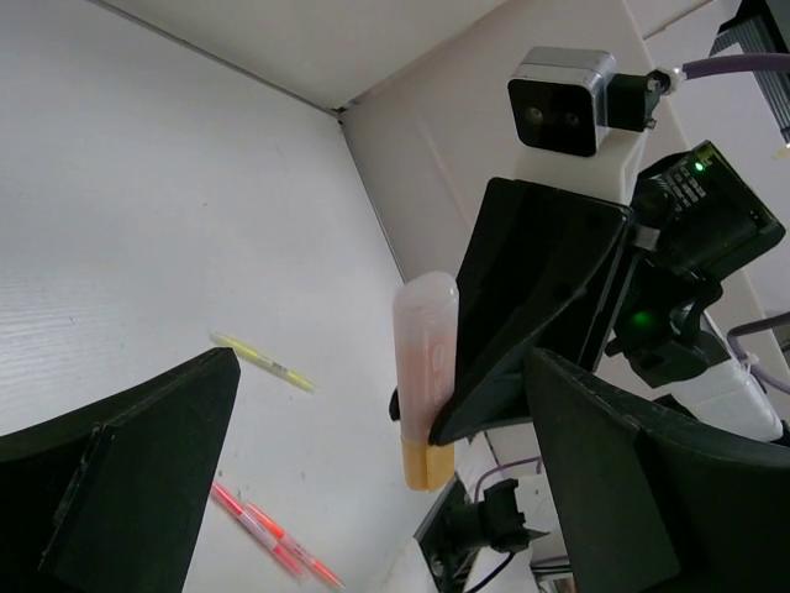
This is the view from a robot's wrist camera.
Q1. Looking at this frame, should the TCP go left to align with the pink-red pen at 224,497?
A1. yep

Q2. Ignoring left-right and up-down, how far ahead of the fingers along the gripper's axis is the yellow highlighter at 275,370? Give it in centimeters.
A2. Close to 19.3 cm.

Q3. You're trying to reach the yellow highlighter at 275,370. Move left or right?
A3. Left!

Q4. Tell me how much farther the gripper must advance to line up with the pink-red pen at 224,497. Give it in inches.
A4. Roughly 1.9 in ahead of the tips.

